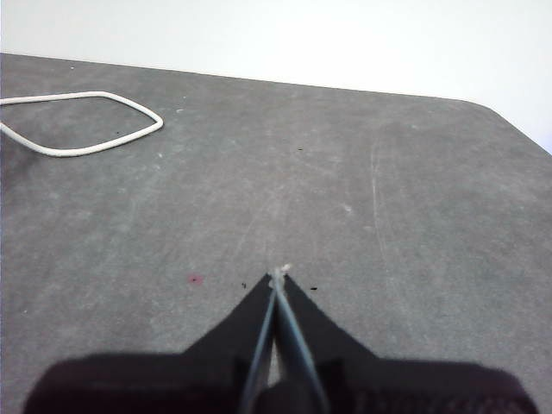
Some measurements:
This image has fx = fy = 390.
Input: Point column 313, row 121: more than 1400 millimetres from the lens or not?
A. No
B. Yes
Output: A. No
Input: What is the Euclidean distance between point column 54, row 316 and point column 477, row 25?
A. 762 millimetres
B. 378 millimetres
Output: A. 762 millimetres
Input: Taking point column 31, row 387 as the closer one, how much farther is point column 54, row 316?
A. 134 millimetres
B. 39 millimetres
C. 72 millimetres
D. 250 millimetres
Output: B. 39 millimetres
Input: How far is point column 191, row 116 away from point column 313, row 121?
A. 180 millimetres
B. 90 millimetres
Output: A. 180 millimetres
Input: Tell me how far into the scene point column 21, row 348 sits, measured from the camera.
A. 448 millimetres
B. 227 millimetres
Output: B. 227 millimetres
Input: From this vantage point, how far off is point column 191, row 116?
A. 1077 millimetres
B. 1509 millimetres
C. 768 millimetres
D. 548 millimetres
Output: D. 548 millimetres
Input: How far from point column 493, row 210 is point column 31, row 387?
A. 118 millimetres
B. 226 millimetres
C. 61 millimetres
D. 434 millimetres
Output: D. 434 millimetres
